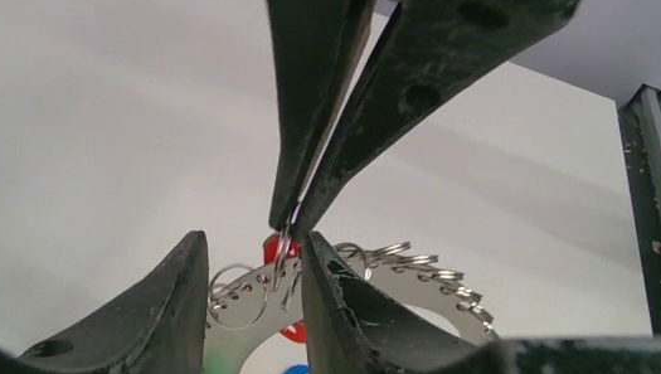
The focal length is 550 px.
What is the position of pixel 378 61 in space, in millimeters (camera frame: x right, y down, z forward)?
(9, -26, 114)

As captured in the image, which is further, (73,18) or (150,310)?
(73,18)

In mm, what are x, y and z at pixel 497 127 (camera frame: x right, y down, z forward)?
(157, -57, 542)

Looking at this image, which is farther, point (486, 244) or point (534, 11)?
point (486, 244)

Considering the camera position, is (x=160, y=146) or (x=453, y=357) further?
(x=160, y=146)

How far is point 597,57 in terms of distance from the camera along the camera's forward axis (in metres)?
0.690

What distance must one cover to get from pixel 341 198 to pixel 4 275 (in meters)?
0.230

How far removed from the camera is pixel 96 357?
0.212ft

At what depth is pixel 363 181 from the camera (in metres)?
0.428

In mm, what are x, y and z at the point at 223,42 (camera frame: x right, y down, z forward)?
(-107, -144, 531)

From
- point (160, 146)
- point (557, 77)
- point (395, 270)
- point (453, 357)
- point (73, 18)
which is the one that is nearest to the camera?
point (453, 357)

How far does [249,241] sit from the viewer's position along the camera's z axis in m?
0.350

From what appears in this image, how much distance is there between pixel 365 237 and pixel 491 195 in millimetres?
134

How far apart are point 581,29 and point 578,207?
29.8 centimetres

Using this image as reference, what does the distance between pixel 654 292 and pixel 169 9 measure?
0.501 meters

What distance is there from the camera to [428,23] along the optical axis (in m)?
0.097

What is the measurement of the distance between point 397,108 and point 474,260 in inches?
11.58

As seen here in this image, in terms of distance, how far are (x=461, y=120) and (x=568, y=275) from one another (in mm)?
183

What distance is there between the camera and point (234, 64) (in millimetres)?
505

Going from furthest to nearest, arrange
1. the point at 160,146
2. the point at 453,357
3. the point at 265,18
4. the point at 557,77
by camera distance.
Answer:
the point at 557,77 > the point at 265,18 > the point at 160,146 > the point at 453,357

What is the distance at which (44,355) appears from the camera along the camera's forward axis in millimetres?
66

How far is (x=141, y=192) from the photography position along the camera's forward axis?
1.161 feet

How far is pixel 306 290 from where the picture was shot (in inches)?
4.96
